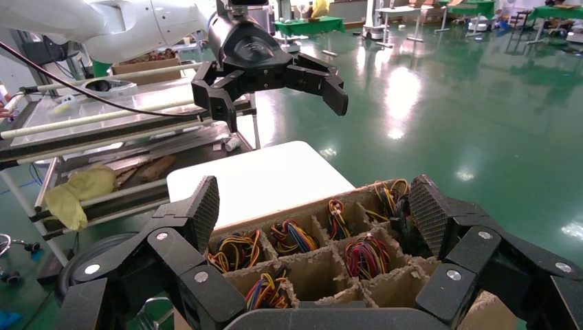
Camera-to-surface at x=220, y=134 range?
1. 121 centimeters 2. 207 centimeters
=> 2
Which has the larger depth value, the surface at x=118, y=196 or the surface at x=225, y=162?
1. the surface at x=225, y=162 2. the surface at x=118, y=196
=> 2
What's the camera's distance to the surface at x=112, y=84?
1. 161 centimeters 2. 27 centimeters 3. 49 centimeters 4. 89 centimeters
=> 1
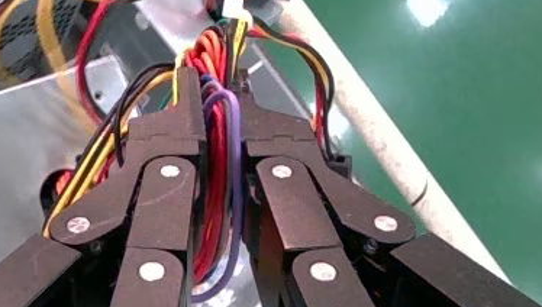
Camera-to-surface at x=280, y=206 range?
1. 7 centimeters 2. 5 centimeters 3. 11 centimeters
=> 3
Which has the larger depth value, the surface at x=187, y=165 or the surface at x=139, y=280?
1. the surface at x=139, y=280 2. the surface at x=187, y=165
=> 2
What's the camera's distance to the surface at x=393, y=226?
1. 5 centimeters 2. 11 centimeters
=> 2
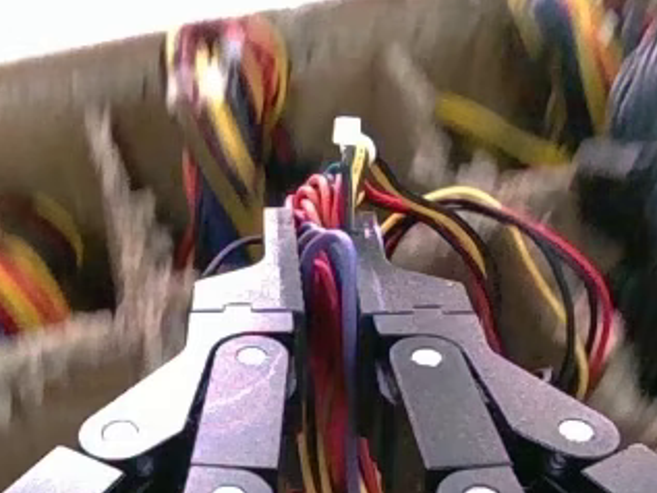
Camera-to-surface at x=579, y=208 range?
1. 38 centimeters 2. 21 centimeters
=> 2
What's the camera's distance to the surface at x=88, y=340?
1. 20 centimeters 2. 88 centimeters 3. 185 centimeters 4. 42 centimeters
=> 1
